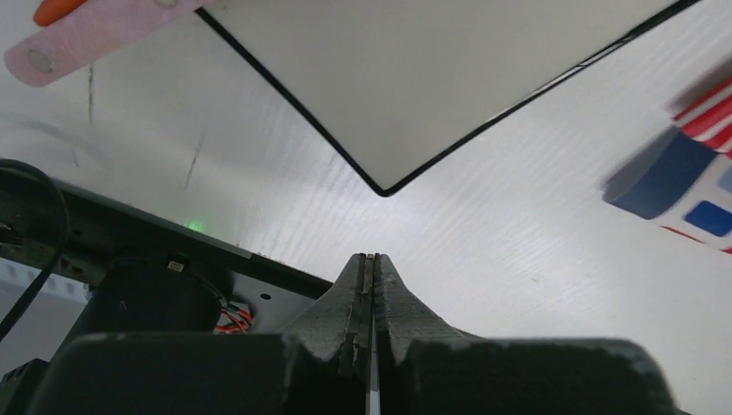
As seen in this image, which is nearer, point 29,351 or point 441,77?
point 441,77

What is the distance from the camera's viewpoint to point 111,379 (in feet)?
0.112

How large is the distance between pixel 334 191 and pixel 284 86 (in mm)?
53

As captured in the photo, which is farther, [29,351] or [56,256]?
[29,351]

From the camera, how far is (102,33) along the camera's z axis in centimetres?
13.1

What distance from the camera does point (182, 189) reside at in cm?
19.4

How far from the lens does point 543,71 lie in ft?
0.456

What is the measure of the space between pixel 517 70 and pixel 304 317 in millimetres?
109

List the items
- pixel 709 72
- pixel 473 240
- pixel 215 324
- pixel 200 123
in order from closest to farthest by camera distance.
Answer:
pixel 709 72 < pixel 200 123 < pixel 473 240 < pixel 215 324

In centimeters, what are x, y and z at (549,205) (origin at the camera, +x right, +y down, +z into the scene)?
(8.4, -0.1, 18.4)

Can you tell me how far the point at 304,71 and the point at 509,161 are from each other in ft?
0.289

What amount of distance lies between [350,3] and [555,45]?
0.223 ft

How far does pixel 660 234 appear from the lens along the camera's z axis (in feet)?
0.632

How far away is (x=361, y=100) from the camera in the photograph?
15.3cm

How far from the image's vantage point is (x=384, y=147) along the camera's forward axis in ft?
0.551

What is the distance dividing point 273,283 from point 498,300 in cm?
12.9

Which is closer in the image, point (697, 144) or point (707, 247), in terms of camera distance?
point (697, 144)

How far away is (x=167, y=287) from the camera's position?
0.228 metres

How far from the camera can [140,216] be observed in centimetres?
20.8

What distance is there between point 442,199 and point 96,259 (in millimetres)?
179

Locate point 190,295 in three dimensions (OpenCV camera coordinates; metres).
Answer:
(-0.096, 0.048, 0.233)

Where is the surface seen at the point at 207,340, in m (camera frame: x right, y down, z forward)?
(-0.013, 0.011, 0.036)

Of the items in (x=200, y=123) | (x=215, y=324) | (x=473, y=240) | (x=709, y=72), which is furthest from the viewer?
(x=215, y=324)
